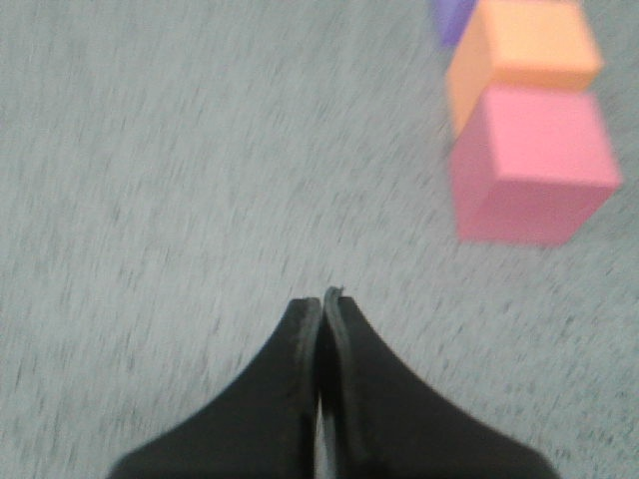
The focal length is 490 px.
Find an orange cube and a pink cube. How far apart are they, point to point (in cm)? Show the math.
Orange cube: pixel (517, 42), depth ≈ 28.0 cm
Pink cube: pixel (533, 165), depth ≈ 23.7 cm
Difference across the image ≈ 7.5 cm
Depth difference = 28.0 - 23.7 = 4.3 cm
Straight-line distance = sqrt(difference across the image^2 + depth difference^2) = sqrt(7.5^2 + 4.3^2) = 8.6 cm
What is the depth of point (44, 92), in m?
0.316
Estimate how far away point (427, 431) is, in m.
0.064
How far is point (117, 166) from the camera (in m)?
0.289
